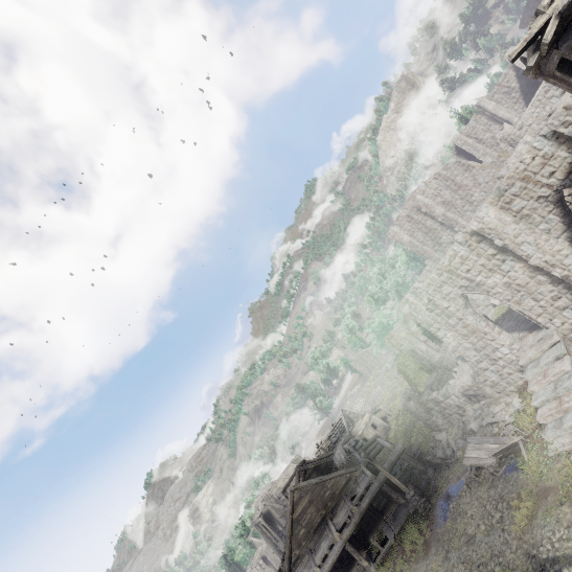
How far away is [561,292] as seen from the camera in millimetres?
15314

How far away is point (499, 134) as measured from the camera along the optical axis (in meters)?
29.7

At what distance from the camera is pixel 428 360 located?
89.4ft

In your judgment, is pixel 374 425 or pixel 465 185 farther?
pixel 374 425

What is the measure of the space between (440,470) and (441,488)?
6.04 feet

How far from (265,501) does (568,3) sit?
212 ft

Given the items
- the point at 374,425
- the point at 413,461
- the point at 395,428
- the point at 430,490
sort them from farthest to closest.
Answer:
the point at 374,425
the point at 395,428
the point at 413,461
the point at 430,490

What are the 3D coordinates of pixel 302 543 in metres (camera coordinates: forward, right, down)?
(24.49, 1.28, 17.87)

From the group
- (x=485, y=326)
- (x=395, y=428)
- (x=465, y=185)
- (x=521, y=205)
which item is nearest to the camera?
(x=521, y=205)

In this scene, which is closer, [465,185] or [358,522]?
[358,522]

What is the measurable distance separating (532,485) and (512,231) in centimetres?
1064

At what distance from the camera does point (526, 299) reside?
644 inches

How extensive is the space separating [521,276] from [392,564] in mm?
17673

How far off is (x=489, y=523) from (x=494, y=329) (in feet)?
29.2

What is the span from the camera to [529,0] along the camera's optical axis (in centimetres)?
3720

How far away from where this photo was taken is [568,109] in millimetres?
11808

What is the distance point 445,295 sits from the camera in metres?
18.8

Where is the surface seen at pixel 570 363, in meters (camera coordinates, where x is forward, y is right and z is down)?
(14.78, 12.66, 3.37)

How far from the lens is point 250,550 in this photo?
7662 cm

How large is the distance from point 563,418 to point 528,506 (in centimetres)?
385

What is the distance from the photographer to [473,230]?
16244mm

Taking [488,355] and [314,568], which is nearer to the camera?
[488,355]

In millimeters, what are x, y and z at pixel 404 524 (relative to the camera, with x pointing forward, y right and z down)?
(21998, 7599, 15017)
